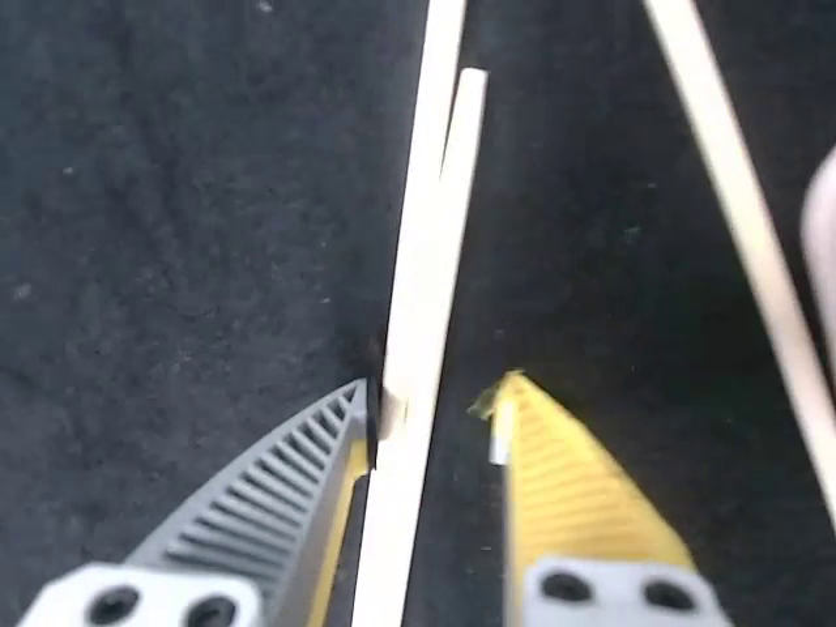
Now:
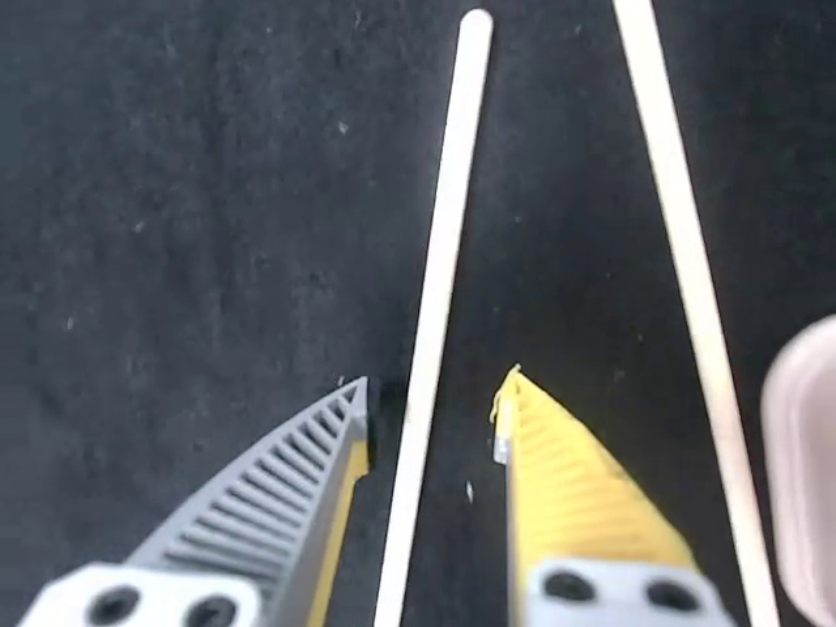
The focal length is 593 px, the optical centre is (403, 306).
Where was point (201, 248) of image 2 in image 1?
[140, 182]
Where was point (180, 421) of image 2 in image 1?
[163, 378]
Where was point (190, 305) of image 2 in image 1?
[142, 248]
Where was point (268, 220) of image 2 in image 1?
[205, 134]
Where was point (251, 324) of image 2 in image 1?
[213, 259]
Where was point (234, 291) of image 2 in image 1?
[187, 225]
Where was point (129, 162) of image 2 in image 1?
[41, 97]
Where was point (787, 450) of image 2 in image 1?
out of view
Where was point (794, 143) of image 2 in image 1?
out of view
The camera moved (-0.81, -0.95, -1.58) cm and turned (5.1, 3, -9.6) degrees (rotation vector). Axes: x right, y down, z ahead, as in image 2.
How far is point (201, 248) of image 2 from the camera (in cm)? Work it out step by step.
Match in image 1: (140, 182)
Lens distortion: small
Corrected for the turn = (140, 182) rotated by (-5.1, -3, 9.6) degrees = (128, 189)
Shift in x = 128 − 201 = -73 px
Pixels from centre = 128 − 403 = -275 px
Depth = (focal length × move right − pixels from centre × move ahead) / shift = (593 × (-0.81) − (-275) × (-1.58)) / (-73) = (-480.33 − 434.5) / (-73) = -914.83 / (-73) = 12.5 cm
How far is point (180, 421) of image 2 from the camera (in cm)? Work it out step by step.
Match in image 1: (163, 378)
Lens distortion: small
Corrected for the turn = (163, 378) rotated by (-5.1, -3, 9.6) degrees = (109, 389)
Shift in x = 109 − 180 = -71 px
Pixels from centre = 109 − 403 = -294 px
Depth = (focal length × move right − pixels from centre × move ahead) / shift = (593 × (-0.81) − (-294) × (-1.58)) / (-71) = (-480.33 − 464.52) / (-71) = -944.85 / (-71) = 13.3 cm
